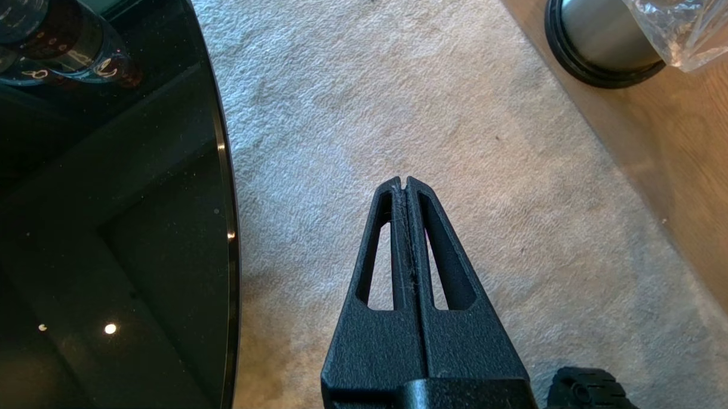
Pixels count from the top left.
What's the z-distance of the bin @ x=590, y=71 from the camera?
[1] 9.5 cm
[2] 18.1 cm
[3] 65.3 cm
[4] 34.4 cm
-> 3
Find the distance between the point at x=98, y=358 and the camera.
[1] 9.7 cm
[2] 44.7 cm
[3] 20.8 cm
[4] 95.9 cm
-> 3
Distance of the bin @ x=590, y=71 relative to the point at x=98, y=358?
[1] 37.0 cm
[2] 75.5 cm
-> 2
